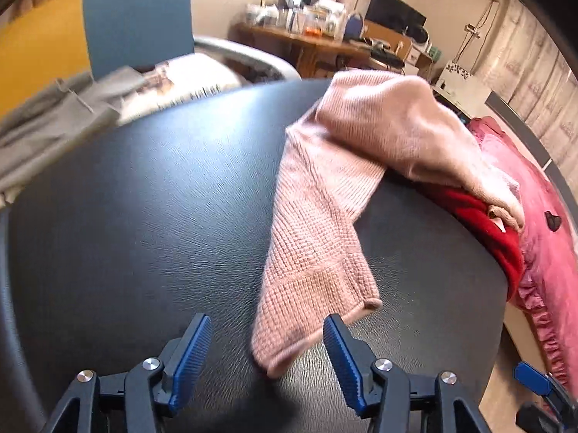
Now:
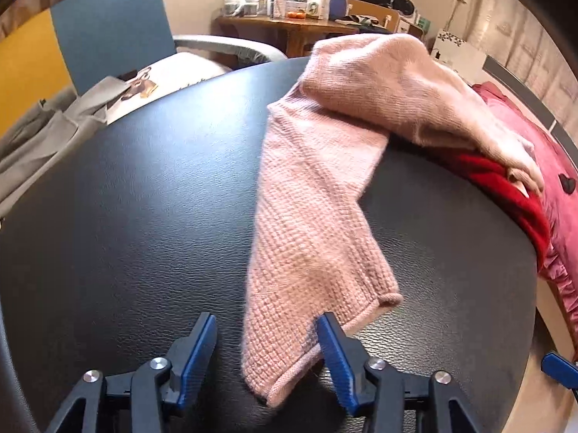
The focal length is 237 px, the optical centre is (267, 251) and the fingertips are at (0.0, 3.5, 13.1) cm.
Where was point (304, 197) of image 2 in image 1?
[312, 216]
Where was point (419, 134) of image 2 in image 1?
[412, 170]
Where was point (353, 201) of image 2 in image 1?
[350, 224]
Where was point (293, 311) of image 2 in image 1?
[297, 301]
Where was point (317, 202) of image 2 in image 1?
[322, 221]
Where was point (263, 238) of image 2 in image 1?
[278, 244]
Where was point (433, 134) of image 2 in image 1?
[424, 171]
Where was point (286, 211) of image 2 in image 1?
[297, 225]
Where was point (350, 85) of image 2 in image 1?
[359, 120]
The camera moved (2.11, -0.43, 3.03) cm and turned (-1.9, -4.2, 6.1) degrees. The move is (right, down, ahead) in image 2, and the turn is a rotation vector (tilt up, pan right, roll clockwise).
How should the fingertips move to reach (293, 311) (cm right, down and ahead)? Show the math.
In image 1: (297, 301)
Lens distortion: small
Without the rotation = (297, 301) rotated by (1.9, 4.2, -6.1) degrees = (319, 289)
Parallax in x = 319 - 293 = 26 px
Pixels from centre = 319 - 267 = 52 px
Depth = (focal length × move right - pixels from centre × move ahead) / parallax = (237 × 2.11 - 52 × 3.03) / 26 = (500.07 - 157.56) / 26 = 342.51 / 26 = 13.2 cm
Right of the camera = (x - centre x) × depth / focal length = (293 - 267) × 13.2 / 237 = 1.4 cm
Down from the camera = (y - centre y) × depth / focal length = (311 - 251) × 13.2 / 237 = 3.3 cm
From the fingertips = (right, down, depth) - fingertips = (1.4, 3.3, 13.2) - (0.0, 3.5, 13.1) = (1.4, -0.2, 0.1) cm
Would the fingertips close on that exact spot? yes
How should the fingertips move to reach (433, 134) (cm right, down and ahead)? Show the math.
In image 1: (424, 171)
Lens distortion: too large to triangulate
Estimated depth ≈ 19.6 cm
Right of the camera ≈ 18.8 cm
Down from the camera ≈ -13.3 cm
From the fingertips = (right, down, depth) - fingertips = (18.8, -13.3, 19.6) - (0.0, 3.5, 13.1) = (18.8, -16.8, 6.5) cm
Would the fingertips close on that exact spot? no
